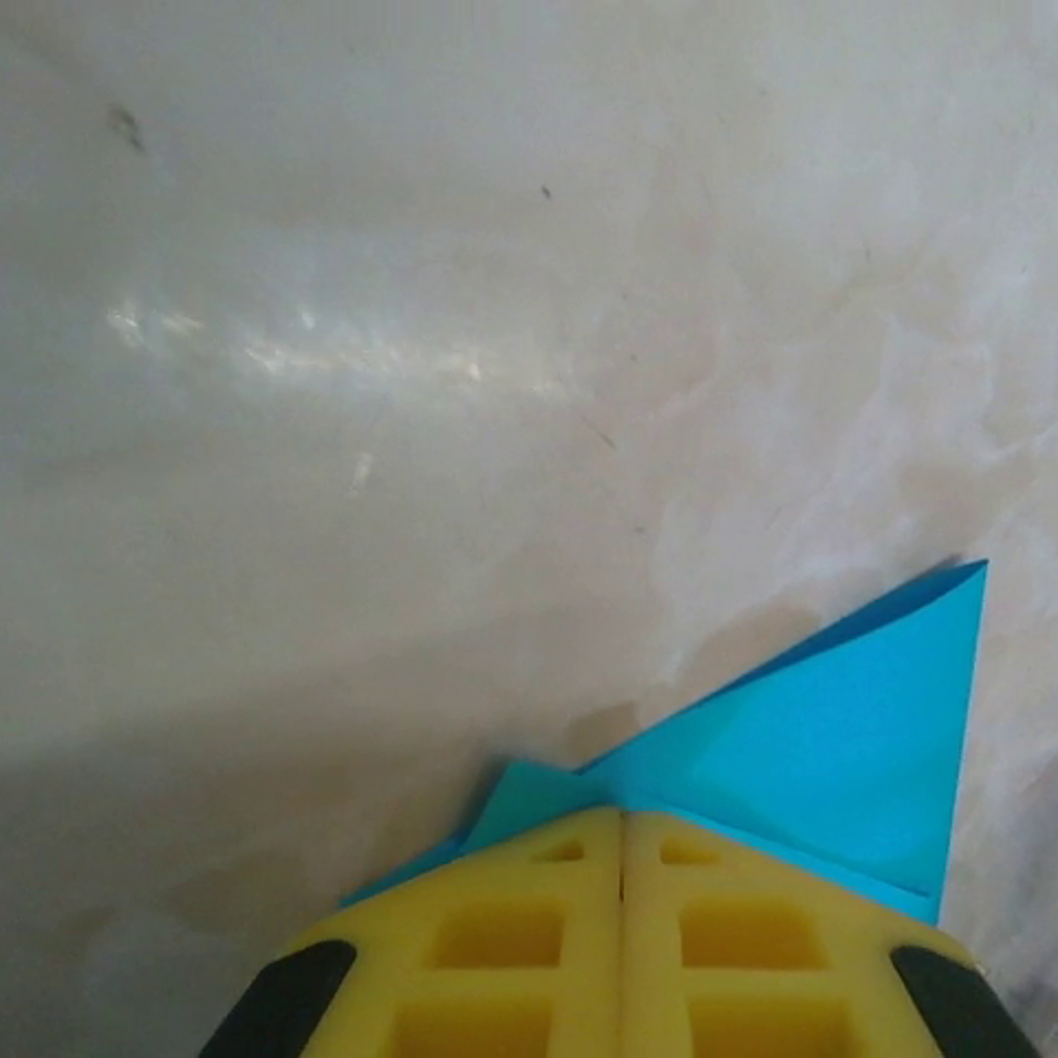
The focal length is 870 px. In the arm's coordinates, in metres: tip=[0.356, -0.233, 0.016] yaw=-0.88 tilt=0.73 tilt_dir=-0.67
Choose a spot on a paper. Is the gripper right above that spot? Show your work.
Paper: pixel (851, 728)
Spot straight below the gripper: (609, 844)
Offset right in the picture ≈ 0.041 m
Offset up in the picture ≈ 0.000 m
Picture right, in the arm's axes = (cos(yaw), sin(yaw)) = (cos(-0.88), sin(-0.88)) = (0.637, -0.771)
Picture up, in the arm's axes = (-sin(yaw), cos(yaw)) = (0.771, 0.637)
Move = offset right × picture right + offset up × picture up = 0.041 × (0.637, -0.771) + 0.000 × (0.771, 0.637) = (0.026, -0.032) m
Target = tip + move = (0.356, -0.233) + (0.026, -0.032) = (0.382, -0.265) m
Length of the move = √(0.026² + (-0.032)²) = 0.041 m
Lined up (within 0.02 m)? 0.041 ≥ 0.02, so no
